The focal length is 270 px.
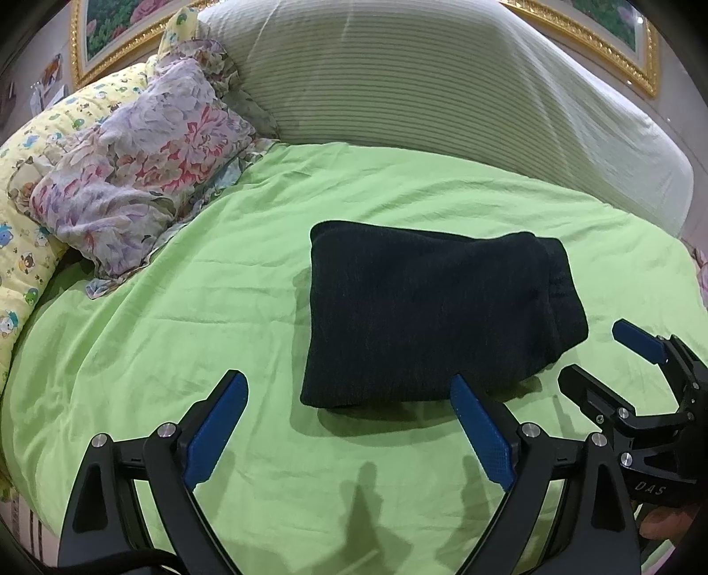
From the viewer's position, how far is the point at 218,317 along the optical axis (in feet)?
0.864

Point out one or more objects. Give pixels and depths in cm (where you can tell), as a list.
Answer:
- yellow cartoon-print quilt [27,230]
- floral pillow [137,177]: 27.9 cm
- lime-green sheet [177,308]: 26.6 cm
- pants [439,319]: 20.7 cm
- large striped pale-green bolster [442,78]: 33.9 cm

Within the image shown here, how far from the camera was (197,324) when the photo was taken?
10.09 inches

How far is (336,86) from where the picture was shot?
41.2 centimetres

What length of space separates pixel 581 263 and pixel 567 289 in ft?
0.482

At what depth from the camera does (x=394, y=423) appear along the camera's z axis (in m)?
0.204

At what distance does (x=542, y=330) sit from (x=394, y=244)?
0.156 meters

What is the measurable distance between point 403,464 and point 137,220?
0.433m

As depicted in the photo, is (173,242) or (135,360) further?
(173,242)

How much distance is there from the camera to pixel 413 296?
0.218 m

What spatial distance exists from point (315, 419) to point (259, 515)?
97 mm

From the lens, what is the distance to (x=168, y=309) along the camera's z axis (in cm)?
26.3

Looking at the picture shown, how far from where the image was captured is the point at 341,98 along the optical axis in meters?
0.430

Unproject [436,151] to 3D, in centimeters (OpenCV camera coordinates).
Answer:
(17.1, -28.0, 46.0)

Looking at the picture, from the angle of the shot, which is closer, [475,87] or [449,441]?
[449,441]

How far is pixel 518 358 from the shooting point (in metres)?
0.191

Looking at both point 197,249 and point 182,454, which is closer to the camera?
point 182,454

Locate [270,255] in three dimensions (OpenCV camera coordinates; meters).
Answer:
(-0.098, -0.047, 0.323)
